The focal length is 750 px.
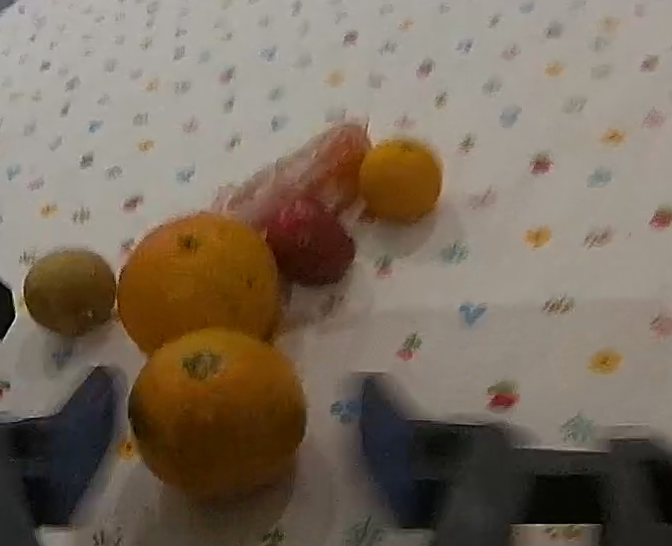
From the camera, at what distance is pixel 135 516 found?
16.7 centimetres

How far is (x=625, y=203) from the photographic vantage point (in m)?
0.208

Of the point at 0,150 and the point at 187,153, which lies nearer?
the point at 187,153

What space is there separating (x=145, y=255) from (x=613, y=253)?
0.124m

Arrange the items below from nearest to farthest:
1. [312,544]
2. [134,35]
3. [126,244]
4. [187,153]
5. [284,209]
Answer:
[312,544], [284,209], [126,244], [187,153], [134,35]

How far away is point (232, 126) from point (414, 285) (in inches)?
4.67

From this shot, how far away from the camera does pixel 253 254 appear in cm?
18.8

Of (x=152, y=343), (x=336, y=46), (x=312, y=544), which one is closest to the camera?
(x=312, y=544)

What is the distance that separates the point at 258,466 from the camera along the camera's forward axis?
0.155m

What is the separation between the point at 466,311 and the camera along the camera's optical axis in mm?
194

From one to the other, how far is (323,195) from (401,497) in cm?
13.0

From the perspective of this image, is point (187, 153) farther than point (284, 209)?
Yes

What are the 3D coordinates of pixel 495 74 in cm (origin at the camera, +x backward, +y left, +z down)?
(-27.2, -6.1, -7.3)

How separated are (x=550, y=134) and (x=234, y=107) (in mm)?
129

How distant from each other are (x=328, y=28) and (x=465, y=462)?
27.4 cm

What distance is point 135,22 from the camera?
396 mm

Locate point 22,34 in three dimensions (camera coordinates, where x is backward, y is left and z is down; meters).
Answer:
(-0.429, 0.196, -0.150)

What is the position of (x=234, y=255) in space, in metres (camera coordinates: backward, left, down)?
(-0.184, 0.025, -0.004)

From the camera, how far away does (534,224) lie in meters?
0.211

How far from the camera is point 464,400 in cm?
17.4

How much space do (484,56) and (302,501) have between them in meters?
0.192

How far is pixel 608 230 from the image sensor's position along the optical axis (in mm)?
202
